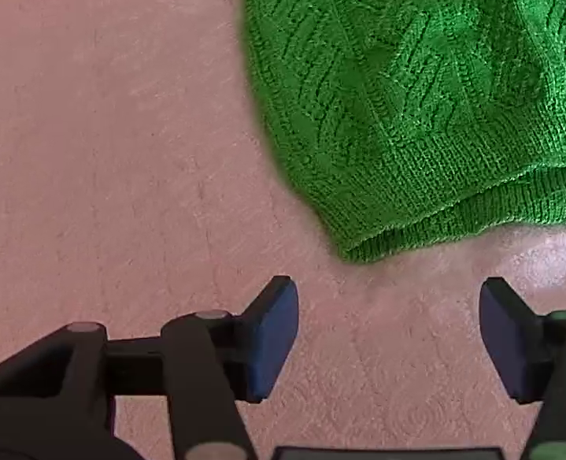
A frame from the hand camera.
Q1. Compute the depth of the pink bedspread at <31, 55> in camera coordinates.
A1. 416mm

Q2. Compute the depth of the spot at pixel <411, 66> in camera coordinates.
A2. 381mm

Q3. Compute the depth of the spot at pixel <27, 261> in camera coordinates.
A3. 369mm

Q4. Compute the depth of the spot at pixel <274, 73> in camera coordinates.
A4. 394mm

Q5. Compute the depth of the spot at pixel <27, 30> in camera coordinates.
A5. 423mm

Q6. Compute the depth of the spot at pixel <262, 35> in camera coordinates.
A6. 404mm

